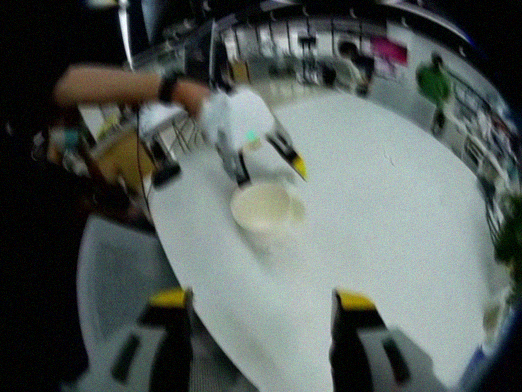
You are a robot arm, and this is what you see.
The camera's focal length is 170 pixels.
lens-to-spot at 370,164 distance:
15.2 inches
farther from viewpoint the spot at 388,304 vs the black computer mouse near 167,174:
The black computer mouse near 167,174
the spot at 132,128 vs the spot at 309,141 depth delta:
25.4 inches
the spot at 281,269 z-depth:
10.3 inches
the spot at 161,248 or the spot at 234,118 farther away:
The spot at 161,248
